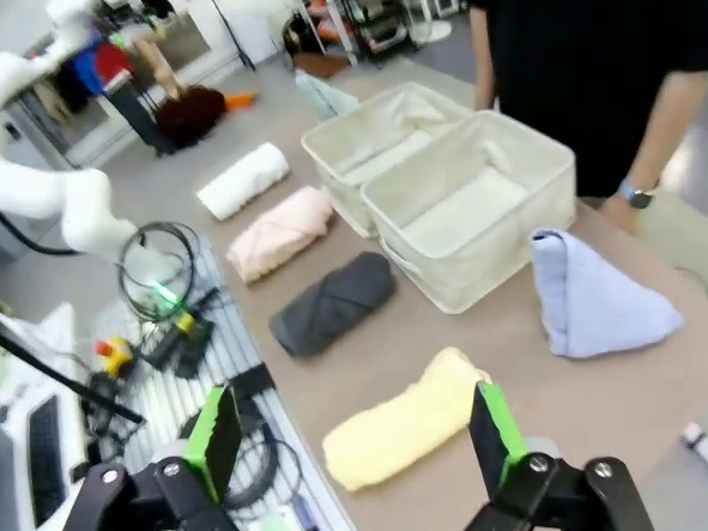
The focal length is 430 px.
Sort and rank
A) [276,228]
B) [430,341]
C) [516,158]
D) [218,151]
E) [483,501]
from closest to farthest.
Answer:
[483,501] → [430,341] → [516,158] → [276,228] → [218,151]

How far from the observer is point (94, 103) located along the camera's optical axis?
3.351 m

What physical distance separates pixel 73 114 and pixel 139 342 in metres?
3.430

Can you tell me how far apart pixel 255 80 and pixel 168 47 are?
0.958 meters

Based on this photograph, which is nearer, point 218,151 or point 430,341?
point 430,341

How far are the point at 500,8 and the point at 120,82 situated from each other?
9.988 ft

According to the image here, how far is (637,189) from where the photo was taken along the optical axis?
24.81 inches

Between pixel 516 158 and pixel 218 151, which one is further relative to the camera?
pixel 218 151

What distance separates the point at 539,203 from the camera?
1.876ft

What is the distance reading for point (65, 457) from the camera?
0.804m

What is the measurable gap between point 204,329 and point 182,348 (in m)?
0.070

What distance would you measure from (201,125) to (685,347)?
3572 mm

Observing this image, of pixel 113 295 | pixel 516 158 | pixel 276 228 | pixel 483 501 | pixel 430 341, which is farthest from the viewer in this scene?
pixel 113 295

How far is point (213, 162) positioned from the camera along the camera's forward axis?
3.012m

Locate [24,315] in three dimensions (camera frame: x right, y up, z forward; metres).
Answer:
(-2.728, -0.415, 2.852)

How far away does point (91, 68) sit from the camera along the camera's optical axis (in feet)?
8.569

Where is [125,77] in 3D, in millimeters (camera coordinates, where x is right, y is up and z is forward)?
(-1730, 1418, 2755)

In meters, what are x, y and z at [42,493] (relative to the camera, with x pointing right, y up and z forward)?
(-0.741, -0.539, 0.735)

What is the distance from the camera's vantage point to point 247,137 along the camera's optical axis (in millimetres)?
3067

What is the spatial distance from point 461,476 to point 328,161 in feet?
2.159

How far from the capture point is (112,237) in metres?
0.872

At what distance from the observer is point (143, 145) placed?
148.72 inches

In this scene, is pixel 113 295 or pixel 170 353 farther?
pixel 113 295
